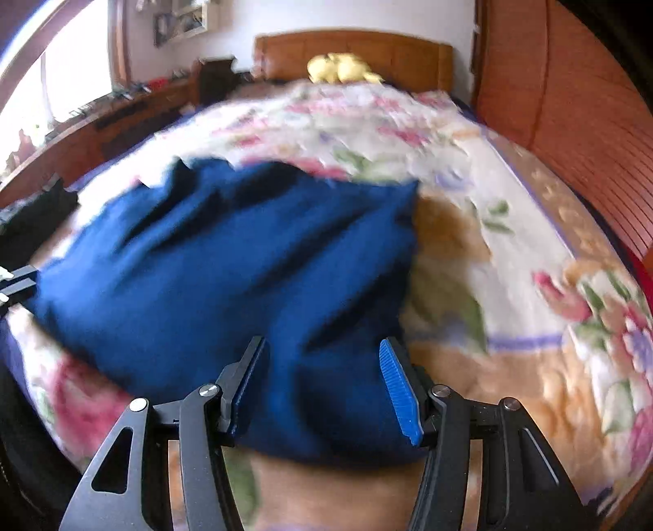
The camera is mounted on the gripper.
(1) Estimate the distance that separates point column 131, row 233 and point column 168, row 318.
A. 47 millimetres B. 292 millimetres C. 159 millimetres D. 86 millimetres
Solution: C
(2) How big is the depth gap between point column 121, row 241 and point column 209, row 291?
A. 80 millimetres B. 153 millimetres C. 42 millimetres
Solution: C
(3) Estimate the depth separation of point column 400, row 447 relative to point column 158, row 463.
A. 80 millimetres B. 117 millimetres
Solution: A
(4) Which is the far one, point column 131, row 233 or point column 368, row 451?
A. point column 131, row 233 B. point column 368, row 451
Solution: A
(5) How far apart, point to point, are point column 400, row 447 and point column 158, row 463?
A. 68 millimetres B. 264 millimetres C. 35 millimetres D. 134 millimetres
Solution: D
(6) From where this photo was taken, how far away is point column 168, row 318?
A. 288 millimetres B. 177 millimetres C. 108 millimetres D. 66 millimetres
Solution: B
